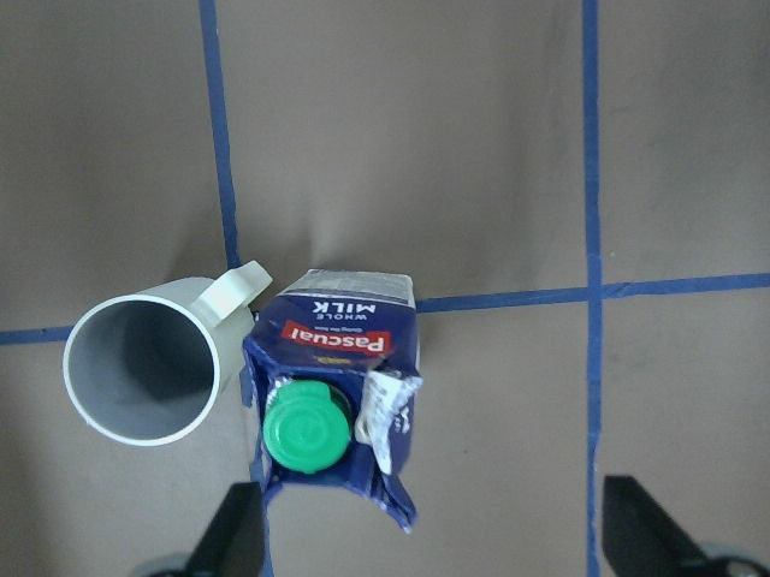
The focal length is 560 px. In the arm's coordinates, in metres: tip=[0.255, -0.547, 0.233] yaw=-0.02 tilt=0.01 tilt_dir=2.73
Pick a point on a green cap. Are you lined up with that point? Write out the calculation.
Green cap: pixel (306, 427)
Going straight down, the gripper lands at: (409, 342)
Offset right in the picture: about -0.041 m
Offset up in the picture: about 0.008 m, ignoring height (the point only appears below the landing spot because of the viewpoint)
Picture right, in the arm's axes = (cos(yaw), sin(yaw)) = (cos(-0.02), sin(-0.02)) = (1.000, -0.020)
Picture up, in the arm's axes = (-sin(yaw), cos(yaw)) = (0.020, 1.000)
Move = offset right * picture right + offset up * picture up = -0.041 * (1.000, -0.020) + 0.008 * (0.020, 1.000) = (-0.041, 0.009) m
Goal = tip + move = (0.255, -0.547) + (-0.041, 0.009) = (0.214, -0.538) m
Length of the move = sqrt((-0.041)^2 + 0.009^2) = 0.042 m
Lined up (within 0.02 m)? 0.042 >= 0.02, so no
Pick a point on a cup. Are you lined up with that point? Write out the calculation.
Cup: pixel (150, 357)
Going straight down, the gripper lands at: (409, 342)
Offset right in the picture: about -0.175 m
Offset up in the picture: about -0.004 m
Picture right, in the arm's axes = (cos(yaw), sin(yaw)) = (cos(-0.02), sin(-0.02)) = (1.000, -0.020)
Picture up, in the arm's axes = (-sin(yaw), cos(yaw)) = (0.020, 1.000)
Move = offset right * picture right + offset up * picture up = -0.175 * (1.000, -0.020) + (-0.004) * (0.020, 1.000) = (-0.175, -0.001) m
Goal = tip + move = (0.255, -0.547) + (-0.175, -0.001) = (0.080, -0.548) m
Length of the move = sqrt((-0.175)^2 + (-0.001)^2) = 0.175 m
Lined up (within 0.02 m)? 0.175 >= 0.02, so no
